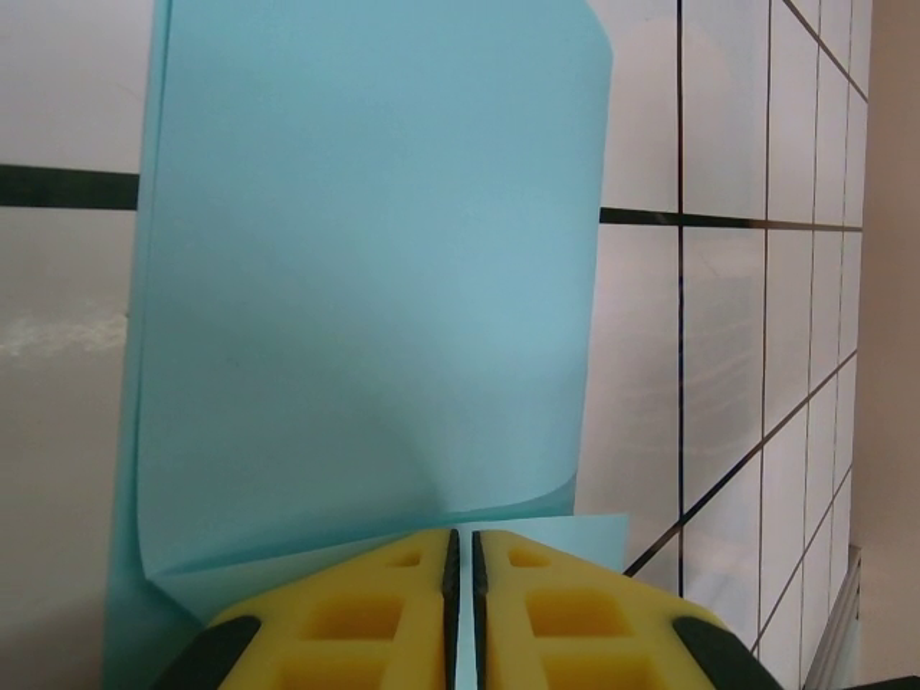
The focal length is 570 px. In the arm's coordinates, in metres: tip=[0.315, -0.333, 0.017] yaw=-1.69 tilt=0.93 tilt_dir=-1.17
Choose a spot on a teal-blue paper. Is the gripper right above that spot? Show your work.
Teal-blue paper: pixel (355, 367)
Where the gripper would land: (427, 542)
Gap right in the picture: about -0.016 m
Gap up in the picture: about 0.031 m
Picture right, in the arm's axes = (cos(yaw), sin(yaw)) = (cos(-1.69), sin(-1.69)) = (-0.119, -0.993)
Picture up, in the arm's axes = (-sin(yaw), cos(yaw)) = (0.993, -0.119)
Move = gap right * picture right + gap up * picture up = -0.016 * (-0.119, -0.993) + 0.031 * (0.993, -0.119) = (0.033, 0.012) m
New position = tip + move = (0.315, -0.333) + (0.033, 0.012) = (0.348, -0.321) m
Distance to move = sqrt(0.033^2 + 0.012^2) = 0.035 m
Lined up (within 0.02 m)? 0.035 >= 0.02, so no
